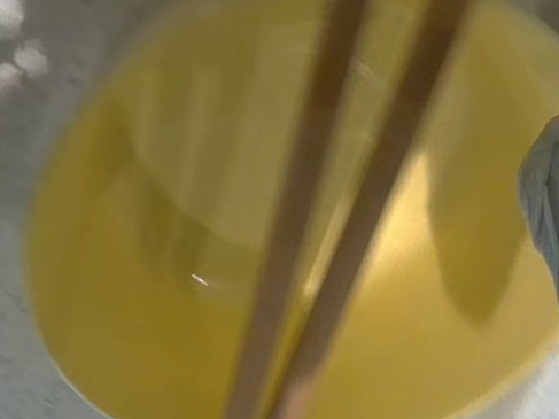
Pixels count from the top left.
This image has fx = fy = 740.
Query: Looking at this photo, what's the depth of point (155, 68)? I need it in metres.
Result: It's about 0.163 m away.
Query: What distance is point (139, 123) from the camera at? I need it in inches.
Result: The camera is 6.8 in from point (139, 123).
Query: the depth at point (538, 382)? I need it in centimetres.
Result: Estimated at 19.8 cm.
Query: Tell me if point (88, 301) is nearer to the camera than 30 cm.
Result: Yep
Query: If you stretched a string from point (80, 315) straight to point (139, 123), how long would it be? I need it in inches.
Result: ~1.9 in
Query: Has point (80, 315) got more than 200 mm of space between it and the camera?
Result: Nope
